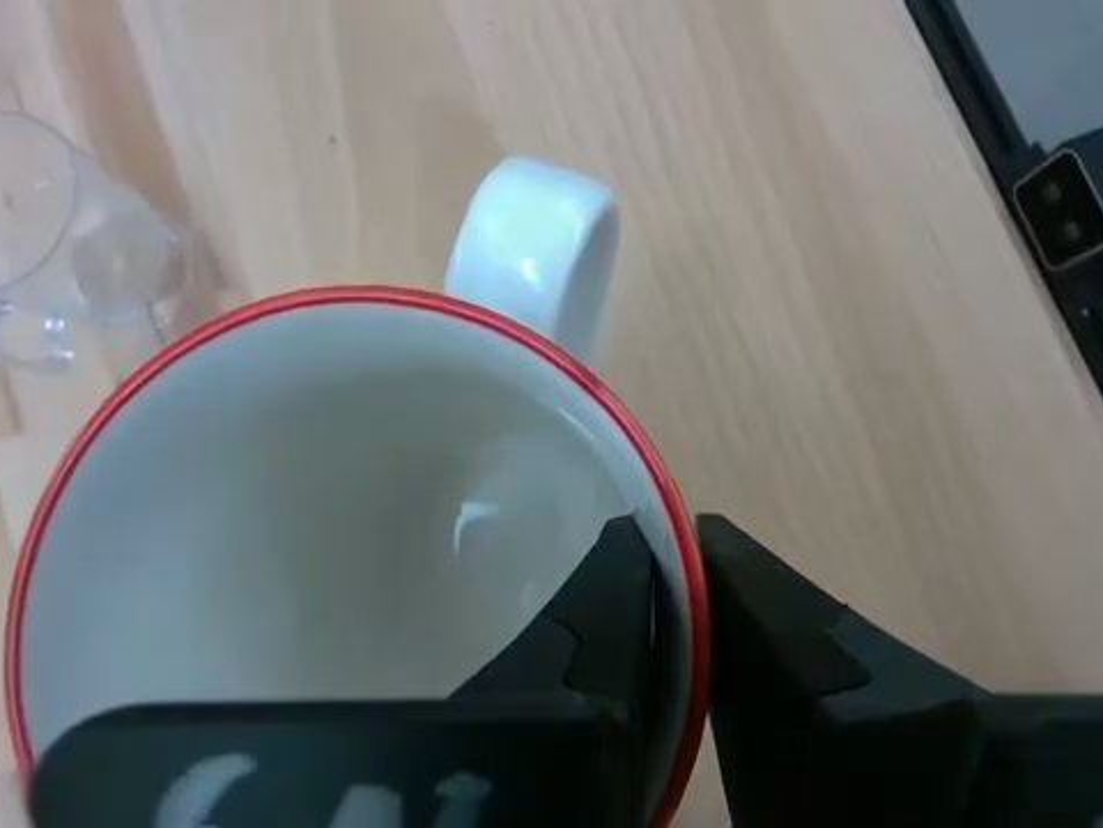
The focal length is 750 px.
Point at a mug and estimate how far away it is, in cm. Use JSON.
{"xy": [338, 491], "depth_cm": 12.6}
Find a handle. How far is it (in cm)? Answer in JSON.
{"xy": [541, 228], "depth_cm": 9.8}
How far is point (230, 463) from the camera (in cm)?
11.0
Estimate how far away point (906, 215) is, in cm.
19.5
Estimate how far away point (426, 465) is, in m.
0.132
